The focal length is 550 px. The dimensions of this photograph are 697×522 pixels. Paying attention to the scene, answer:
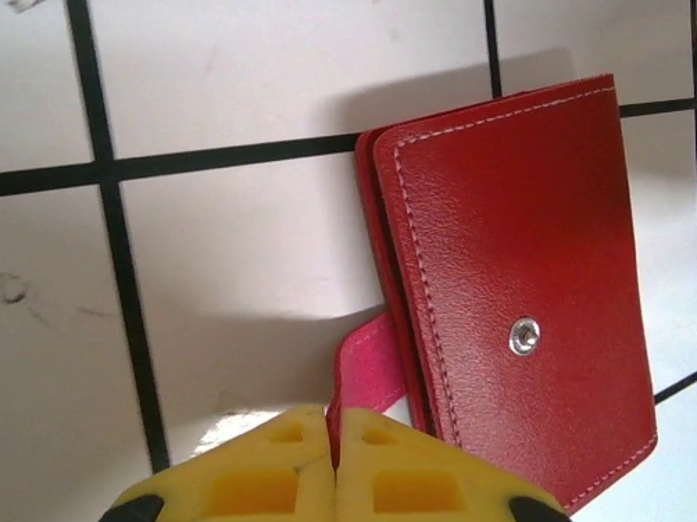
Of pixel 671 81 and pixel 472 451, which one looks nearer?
pixel 472 451

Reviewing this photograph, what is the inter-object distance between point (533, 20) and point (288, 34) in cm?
7.7

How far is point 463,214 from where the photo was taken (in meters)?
0.12

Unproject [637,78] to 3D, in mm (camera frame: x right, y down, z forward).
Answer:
(93, -59, 177)

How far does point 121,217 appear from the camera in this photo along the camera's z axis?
0.10 m

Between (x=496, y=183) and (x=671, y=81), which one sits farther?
(x=671, y=81)

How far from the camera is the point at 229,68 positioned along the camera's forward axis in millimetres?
106

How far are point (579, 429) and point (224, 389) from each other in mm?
90

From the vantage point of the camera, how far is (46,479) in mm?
95

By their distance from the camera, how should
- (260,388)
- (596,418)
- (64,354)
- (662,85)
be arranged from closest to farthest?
(64,354), (260,388), (596,418), (662,85)

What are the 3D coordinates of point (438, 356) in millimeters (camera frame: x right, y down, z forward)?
(19, 20, 117)

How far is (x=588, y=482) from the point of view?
145mm

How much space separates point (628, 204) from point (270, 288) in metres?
0.10

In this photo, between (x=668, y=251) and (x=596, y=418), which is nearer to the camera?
(x=596, y=418)

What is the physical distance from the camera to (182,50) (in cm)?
10.1

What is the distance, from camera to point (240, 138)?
0.356 ft

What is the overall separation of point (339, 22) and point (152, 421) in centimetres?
9.1

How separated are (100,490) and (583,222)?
0.12 metres

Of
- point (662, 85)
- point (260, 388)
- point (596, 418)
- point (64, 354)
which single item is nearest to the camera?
point (64, 354)

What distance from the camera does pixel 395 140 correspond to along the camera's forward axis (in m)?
0.11

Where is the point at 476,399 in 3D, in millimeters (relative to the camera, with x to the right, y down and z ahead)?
(28, 30, 123)

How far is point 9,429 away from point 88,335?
2.0 centimetres

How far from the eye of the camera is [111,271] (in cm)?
9.8
